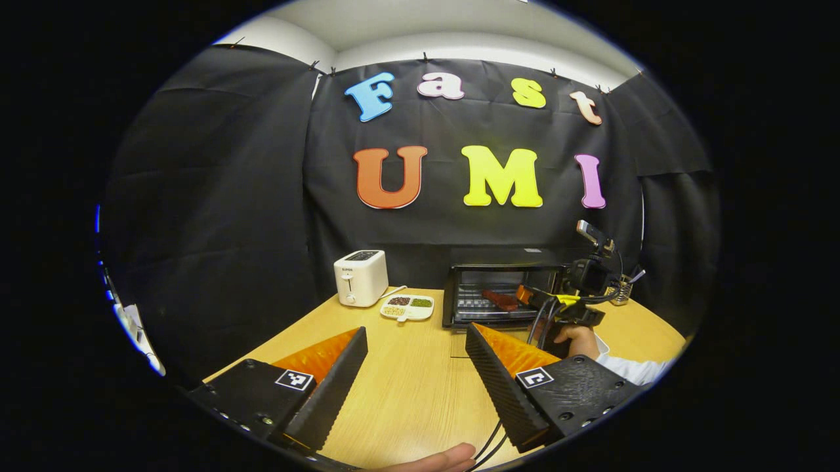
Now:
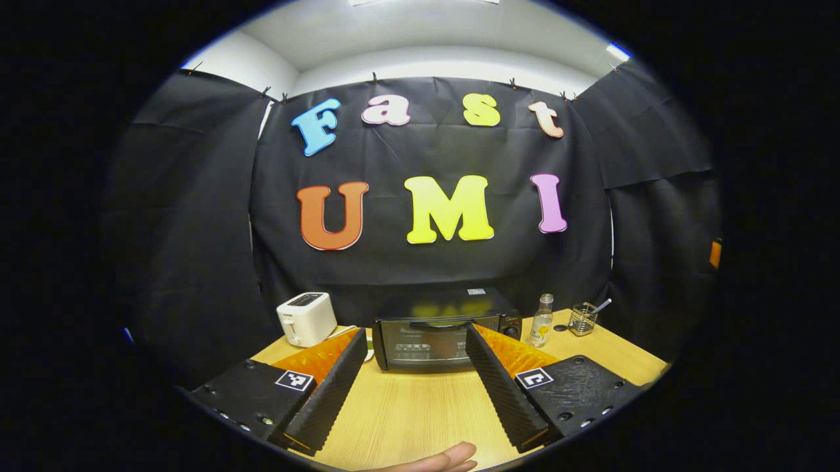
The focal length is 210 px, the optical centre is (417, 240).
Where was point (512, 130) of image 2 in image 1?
[556, 113]
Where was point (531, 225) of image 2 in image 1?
[575, 199]
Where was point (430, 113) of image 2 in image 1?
[482, 91]
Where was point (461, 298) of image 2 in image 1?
[519, 255]
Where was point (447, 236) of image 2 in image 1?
[501, 201]
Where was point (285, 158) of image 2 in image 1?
[339, 123]
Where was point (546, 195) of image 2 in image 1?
[588, 174]
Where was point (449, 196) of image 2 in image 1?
[502, 165]
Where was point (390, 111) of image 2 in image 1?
[445, 87]
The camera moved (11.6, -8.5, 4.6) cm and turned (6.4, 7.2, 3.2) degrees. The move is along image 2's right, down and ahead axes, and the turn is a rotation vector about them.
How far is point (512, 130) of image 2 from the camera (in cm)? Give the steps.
Match in image 1: (556, 113)
Lens distortion: too large to triangulate
Estimated depth ≈ 79.4 cm
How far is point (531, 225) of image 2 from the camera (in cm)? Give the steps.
Match in image 1: (575, 199)
Lens distortion: too large to triangulate
Estimated depth ≈ 78.0 cm
